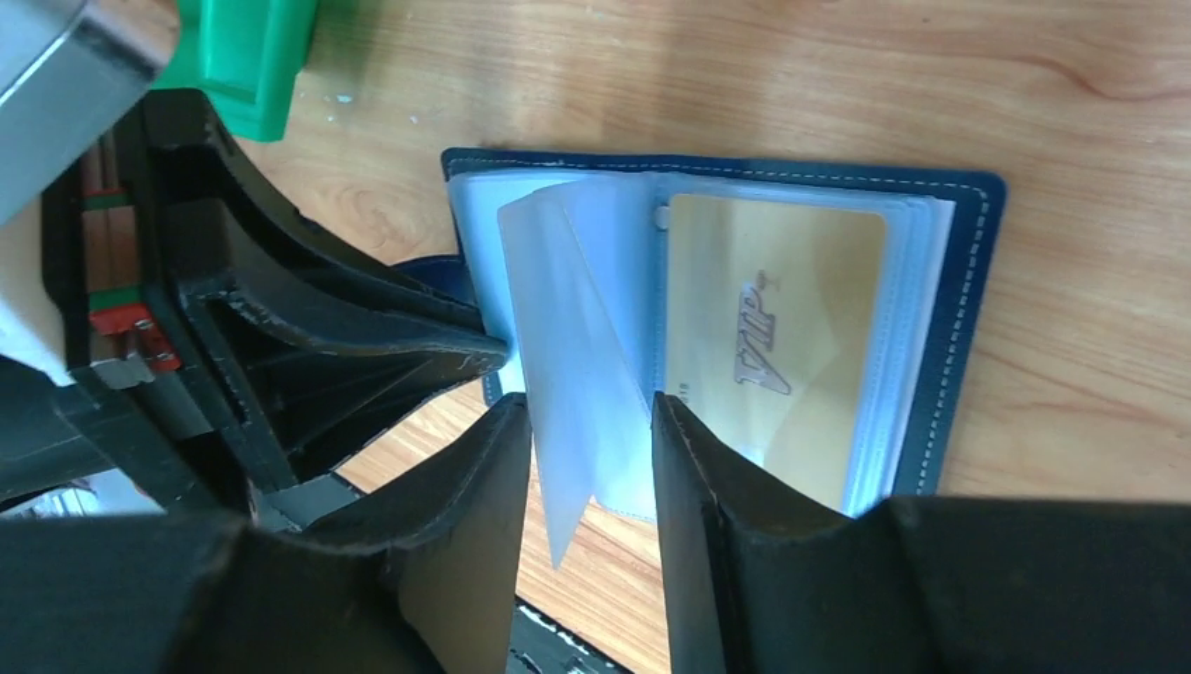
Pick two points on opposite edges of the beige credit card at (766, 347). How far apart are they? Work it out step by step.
True size: about 5.3 cm
Opposite edges: (666, 332), (864, 362)
Size in pixels = sqrt((864 - 666)^2 + (362 - 332)^2) = 200 px
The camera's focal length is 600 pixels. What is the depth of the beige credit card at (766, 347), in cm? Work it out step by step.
Depth = focal length * true size / size in pixels = 600 * 5.3 / 200 = 15.9 cm
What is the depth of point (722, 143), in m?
0.157
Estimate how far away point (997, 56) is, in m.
0.120
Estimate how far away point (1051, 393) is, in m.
0.136
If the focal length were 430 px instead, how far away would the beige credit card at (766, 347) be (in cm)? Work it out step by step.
Depth = focal length * true size / size in pixels = 430 * 5.3 / 200 = 11.4 cm
